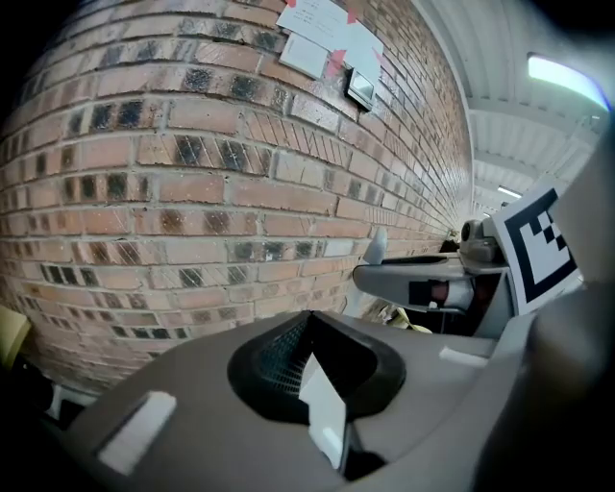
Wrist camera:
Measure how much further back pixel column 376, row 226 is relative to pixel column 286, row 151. The front-to-back separation from pixel column 286, row 151 back to pixel column 376, row 226 is 25.1 cm.
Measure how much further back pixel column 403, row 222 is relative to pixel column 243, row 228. The front-to-back separation from pixel column 243, row 228 back to pixel column 403, row 222 is 34.6 cm.
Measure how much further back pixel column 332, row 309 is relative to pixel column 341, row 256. The front-to-back separation from pixel column 341, row 256 back to pixel column 332, row 309 is 12.4 cm.
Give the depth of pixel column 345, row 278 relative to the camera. The z-distance from the camera to pixel column 345, row 278 is 53.3 cm.
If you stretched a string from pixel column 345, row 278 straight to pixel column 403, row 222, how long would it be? The direct distance between pixel column 345, row 278 and pixel column 403, row 222 works out to 40.0 cm.
